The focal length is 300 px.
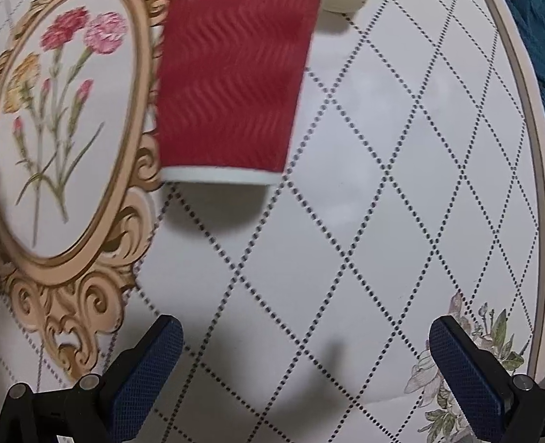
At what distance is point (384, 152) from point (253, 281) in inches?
4.82

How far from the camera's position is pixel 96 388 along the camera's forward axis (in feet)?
0.21

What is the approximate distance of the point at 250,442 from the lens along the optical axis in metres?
0.18

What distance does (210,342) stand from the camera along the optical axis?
0.18m

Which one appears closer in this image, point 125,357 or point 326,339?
point 125,357

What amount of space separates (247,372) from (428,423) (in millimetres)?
171

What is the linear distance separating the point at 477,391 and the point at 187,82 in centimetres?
15.5

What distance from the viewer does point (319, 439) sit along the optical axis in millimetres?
184

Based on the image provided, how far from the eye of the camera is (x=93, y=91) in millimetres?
173

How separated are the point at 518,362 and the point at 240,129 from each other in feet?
1.08

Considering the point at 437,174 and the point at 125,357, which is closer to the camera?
the point at 125,357

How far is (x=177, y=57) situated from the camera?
0.377 ft

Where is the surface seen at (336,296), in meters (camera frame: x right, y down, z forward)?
(0.041, 0.049, 0.186)

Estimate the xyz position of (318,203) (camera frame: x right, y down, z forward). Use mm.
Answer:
(28, -11, 186)

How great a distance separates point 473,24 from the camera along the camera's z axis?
200 mm

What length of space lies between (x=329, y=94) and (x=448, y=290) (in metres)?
0.17

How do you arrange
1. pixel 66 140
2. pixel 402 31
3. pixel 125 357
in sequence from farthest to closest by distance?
pixel 402 31 > pixel 66 140 > pixel 125 357

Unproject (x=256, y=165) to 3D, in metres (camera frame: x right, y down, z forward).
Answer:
(-0.007, -0.024, 0.125)

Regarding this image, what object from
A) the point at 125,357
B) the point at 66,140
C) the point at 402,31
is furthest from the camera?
the point at 402,31

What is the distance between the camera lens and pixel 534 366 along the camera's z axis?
0.21 m

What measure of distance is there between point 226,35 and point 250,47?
0.01 meters

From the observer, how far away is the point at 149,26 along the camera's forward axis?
0.575 feet

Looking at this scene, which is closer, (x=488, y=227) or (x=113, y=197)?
(x=113, y=197)
